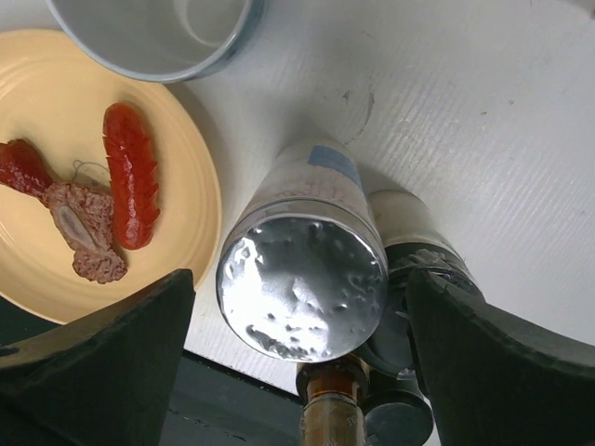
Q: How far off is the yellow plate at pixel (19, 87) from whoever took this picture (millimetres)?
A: about 250 mm
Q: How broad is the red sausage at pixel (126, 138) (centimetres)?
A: about 2.7 cm
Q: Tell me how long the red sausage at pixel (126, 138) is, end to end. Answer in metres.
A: about 0.093 m
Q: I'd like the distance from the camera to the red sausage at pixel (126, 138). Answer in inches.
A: about 9.5 in
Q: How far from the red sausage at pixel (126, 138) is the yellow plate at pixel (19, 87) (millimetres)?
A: about 80 mm
